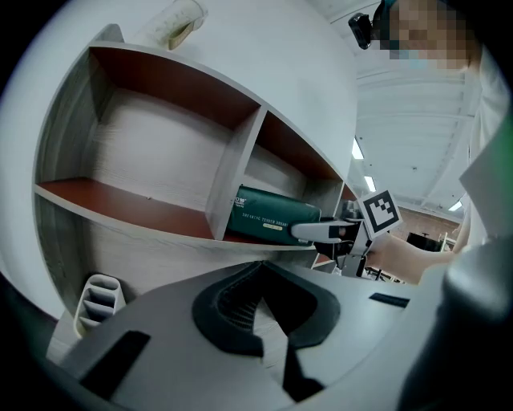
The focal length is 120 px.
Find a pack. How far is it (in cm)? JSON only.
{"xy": [268, 216], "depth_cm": 19.1}
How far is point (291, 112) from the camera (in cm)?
30.5
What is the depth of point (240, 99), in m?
0.14
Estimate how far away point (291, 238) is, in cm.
19.7
